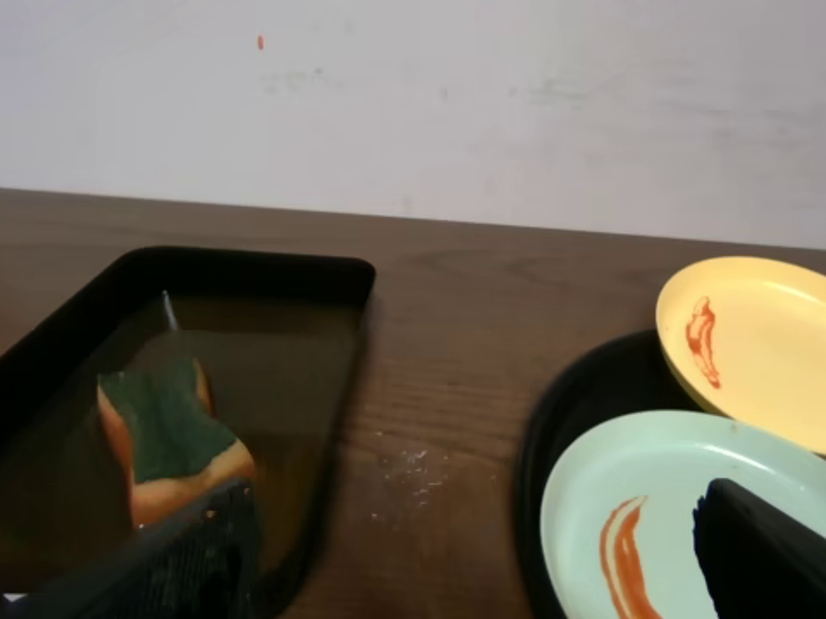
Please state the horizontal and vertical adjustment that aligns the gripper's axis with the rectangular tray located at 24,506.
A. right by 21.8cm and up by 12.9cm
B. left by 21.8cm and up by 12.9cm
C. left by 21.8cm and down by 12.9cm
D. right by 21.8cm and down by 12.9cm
C

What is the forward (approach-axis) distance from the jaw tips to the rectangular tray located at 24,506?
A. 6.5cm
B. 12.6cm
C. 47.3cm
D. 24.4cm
B

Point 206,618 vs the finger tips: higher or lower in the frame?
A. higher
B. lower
B

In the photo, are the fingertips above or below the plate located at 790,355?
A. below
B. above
A

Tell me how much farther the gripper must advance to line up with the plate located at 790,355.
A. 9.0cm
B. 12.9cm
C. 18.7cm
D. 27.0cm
D

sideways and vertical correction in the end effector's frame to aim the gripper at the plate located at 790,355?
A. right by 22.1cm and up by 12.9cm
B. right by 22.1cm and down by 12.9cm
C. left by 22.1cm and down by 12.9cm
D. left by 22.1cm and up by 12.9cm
B

